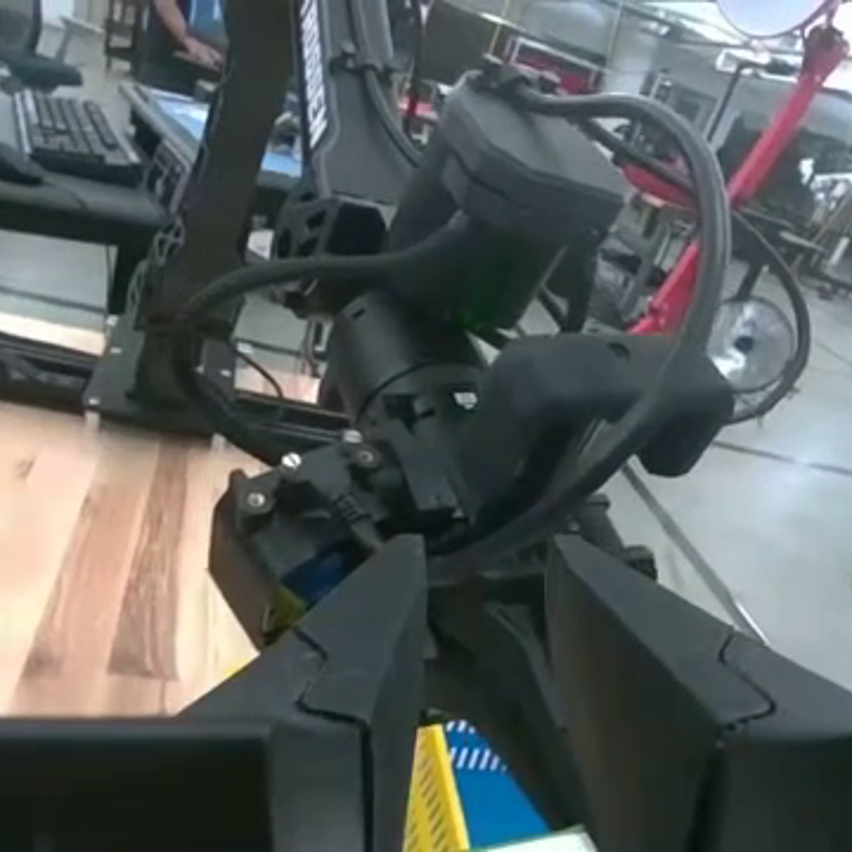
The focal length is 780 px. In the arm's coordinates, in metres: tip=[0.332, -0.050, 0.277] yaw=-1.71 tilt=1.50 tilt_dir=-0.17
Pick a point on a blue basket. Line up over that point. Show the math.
Blue basket: at (502, 820)
Spot straight below the gripper: below the image
Gap right in the image ≈ 0.144 m
Gap up in the image ≈ 0.207 m
Image right, in the arm's axes = (cos(yaw), sin(yaw)) = (cos(-1.71), sin(-1.71)) = (-0.139, -0.990)
Image up, in the arm's axes = (-sin(yaw), cos(yaw)) = (0.990, -0.139)
Move = gap right · image right + gap up · image up = 0.144 · (-0.139, -0.990) + 0.207 · (0.990, -0.139) = (0.185, -0.171) m
Target = tip + move = (0.332, -0.050) + (0.185, -0.171) = (0.517, -0.221) m
Length of the move = √(0.185² + (-0.171)²) = 0.252 m
Lined up before the move (within 0.02 m)? 0.252 ≥ 0.02, so no
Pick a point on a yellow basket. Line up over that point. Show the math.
Yellow basket: at (436, 815)
Spot straight below the gripper: below the image
Gap right in the image ≈ 0.089 m
Gap up in the image ≈ 0.167 m
Image right, in the arm's axes = (cos(yaw), sin(yaw)) = (cos(-1.71), sin(-1.71)) = (-0.139, -0.990)
Image up, in the arm's axes = (-sin(yaw), cos(yaw)) = (0.990, -0.139)
Move = gap right · image right + gap up · image up = 0.089 · (-0.139, -0.990) + 0.167 · (0.990, -0.139) = (0.153, -0.111) m
Target = tip + move = (0.332, -0.050) + (0.153, -0.111) = (0.485, -0.161) m
Length of the move = √(0.153² + (-0.111)²) = 0.189 m
Lined up before the move (within 0.02 m)? 0.189 ≥ 0.02, so no
